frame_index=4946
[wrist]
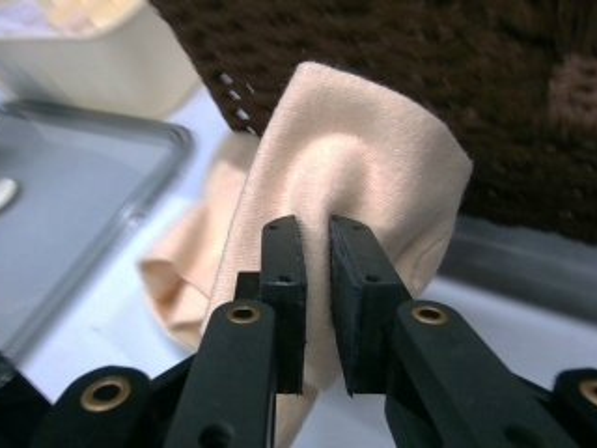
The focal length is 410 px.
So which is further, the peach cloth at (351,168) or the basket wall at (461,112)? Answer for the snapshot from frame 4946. The basket wall.
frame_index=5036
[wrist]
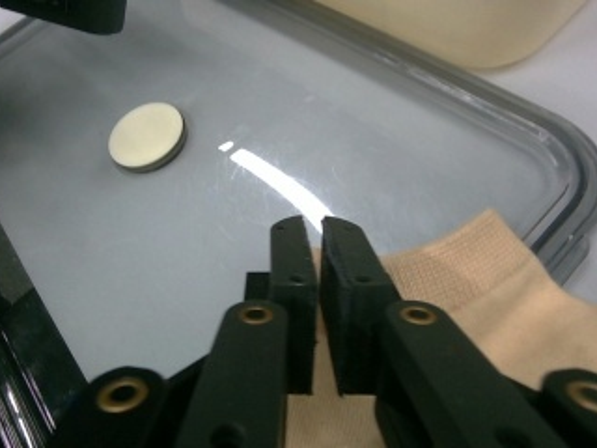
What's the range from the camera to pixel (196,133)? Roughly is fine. About 175 millimetres.
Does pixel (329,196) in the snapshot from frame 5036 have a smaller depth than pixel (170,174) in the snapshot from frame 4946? Yes.
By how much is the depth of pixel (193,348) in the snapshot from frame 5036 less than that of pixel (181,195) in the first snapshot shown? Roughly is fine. 118 millimetres.
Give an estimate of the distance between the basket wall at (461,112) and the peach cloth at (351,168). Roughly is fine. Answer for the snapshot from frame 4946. About 63 millimetres.
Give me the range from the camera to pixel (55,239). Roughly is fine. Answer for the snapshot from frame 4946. About 256 millimetres.
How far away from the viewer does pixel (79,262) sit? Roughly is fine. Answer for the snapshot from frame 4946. About 235 millimetres.
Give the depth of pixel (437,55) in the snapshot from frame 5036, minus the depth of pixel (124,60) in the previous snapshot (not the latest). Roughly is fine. -100 millimetres.
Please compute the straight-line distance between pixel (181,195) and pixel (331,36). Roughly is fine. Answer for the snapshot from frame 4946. About 145 millimetres.
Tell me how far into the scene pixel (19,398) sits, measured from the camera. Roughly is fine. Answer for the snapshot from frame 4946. About 188 millimetres.
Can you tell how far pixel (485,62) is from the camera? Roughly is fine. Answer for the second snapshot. About 157 millimetres.
